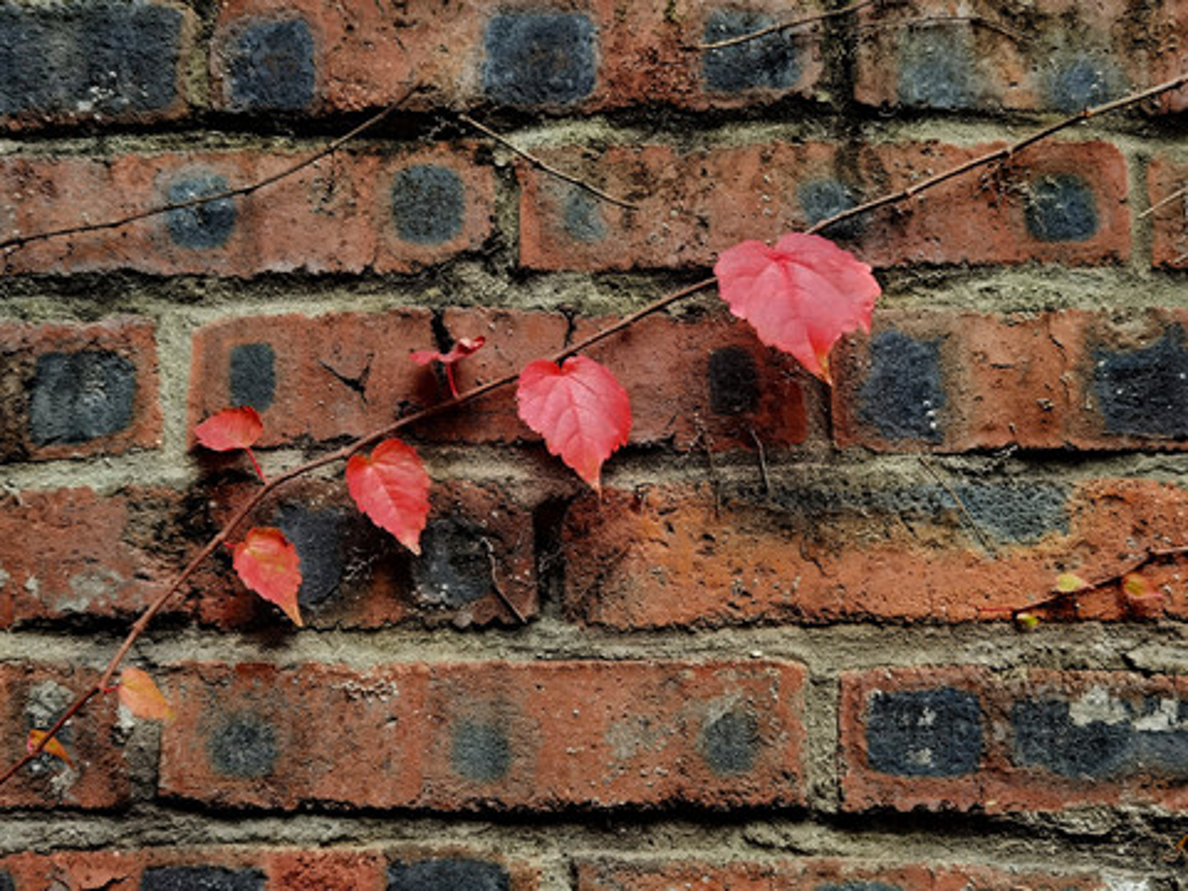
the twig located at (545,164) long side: 73 millimeters
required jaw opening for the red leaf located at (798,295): 55 millimeters
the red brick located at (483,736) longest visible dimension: 221 millimeters
